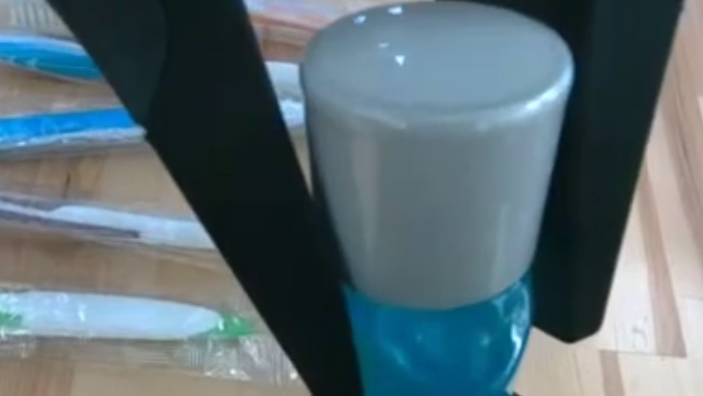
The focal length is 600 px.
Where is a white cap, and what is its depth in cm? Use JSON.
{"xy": [435, 76], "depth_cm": 4.4}
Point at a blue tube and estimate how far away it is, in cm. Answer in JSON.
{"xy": [439, 354], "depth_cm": 5.5}
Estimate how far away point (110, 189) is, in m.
0.18
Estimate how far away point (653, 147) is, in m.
0.28
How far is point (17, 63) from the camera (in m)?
0.18
